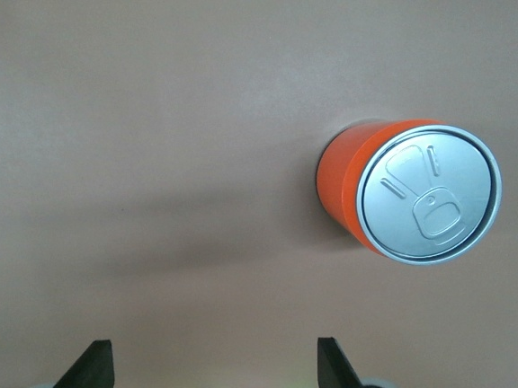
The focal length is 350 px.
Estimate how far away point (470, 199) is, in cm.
40.1
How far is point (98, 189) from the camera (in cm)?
61.9
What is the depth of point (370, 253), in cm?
62.8
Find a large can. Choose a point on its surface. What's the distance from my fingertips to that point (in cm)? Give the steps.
Where the fingertips would meet: pixel (215, 343), depth ≈ 16.4 cm
Large can: pixel (413, 186), depth ≈ 39.9 cm
Forward = object depth - fingertip depth = 39.9 - 16.4 = 23.5 cm
Right of the fingertips ≈ 21.2 cm
Down from the fingertips ≈ -9.5 cm
Total distance = sqrt(forward^2 + right^2 + down^2) = sqrt(23.5^2 + 21.2^2 + (-9.5)^2) = 33.0 cm
